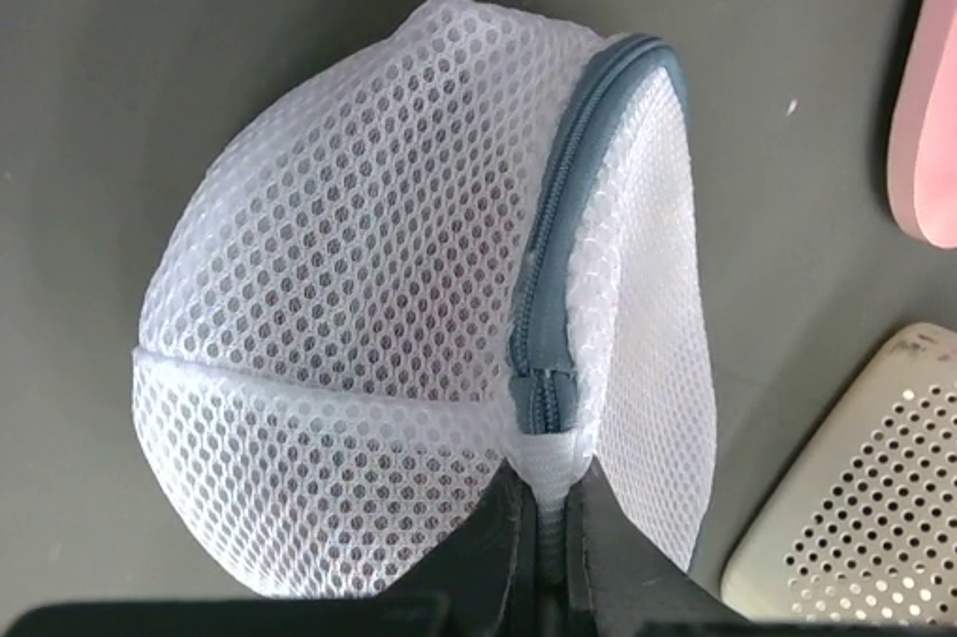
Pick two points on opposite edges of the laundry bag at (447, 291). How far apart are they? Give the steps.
Actual size ≈ 13.7 cm
Edge pixels: (142, 318), (696, 269)
Apparent size = √((696 - 142)² + (318 - 269)²) = 556 px
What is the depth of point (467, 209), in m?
0.154
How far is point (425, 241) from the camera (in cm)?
15.3
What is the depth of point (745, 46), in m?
0.271
